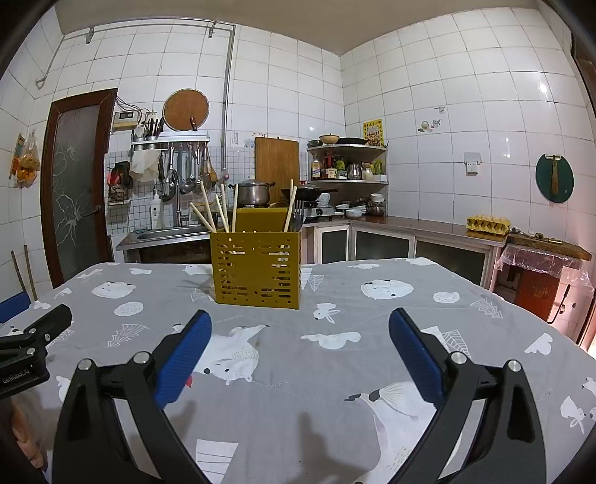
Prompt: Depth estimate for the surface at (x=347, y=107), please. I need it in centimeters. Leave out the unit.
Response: 218.3

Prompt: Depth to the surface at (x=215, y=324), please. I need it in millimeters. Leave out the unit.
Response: 314

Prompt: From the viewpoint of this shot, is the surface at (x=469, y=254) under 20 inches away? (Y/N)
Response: N

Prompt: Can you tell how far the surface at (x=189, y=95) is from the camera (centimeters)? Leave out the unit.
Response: 133.2

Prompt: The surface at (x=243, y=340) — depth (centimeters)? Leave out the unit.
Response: 28.0

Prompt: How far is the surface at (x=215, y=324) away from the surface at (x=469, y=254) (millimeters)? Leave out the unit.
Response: 1240

